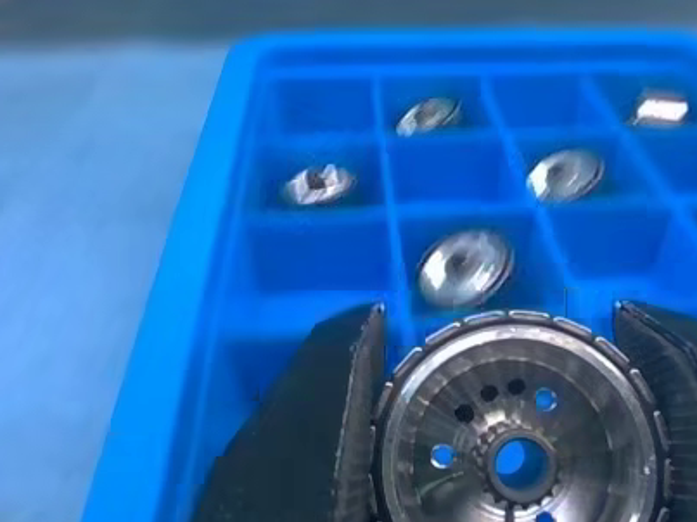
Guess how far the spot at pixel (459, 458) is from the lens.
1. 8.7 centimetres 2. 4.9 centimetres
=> 1
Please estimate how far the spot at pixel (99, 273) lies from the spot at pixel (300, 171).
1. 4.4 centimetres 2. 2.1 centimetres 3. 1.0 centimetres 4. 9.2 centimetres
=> 4
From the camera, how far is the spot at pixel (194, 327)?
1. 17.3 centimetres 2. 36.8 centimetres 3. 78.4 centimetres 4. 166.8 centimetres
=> 1
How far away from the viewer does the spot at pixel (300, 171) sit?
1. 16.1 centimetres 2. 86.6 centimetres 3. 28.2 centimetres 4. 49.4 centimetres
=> 3
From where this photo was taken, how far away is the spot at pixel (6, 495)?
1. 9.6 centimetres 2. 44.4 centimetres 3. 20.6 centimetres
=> 3
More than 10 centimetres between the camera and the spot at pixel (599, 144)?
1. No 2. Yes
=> 2
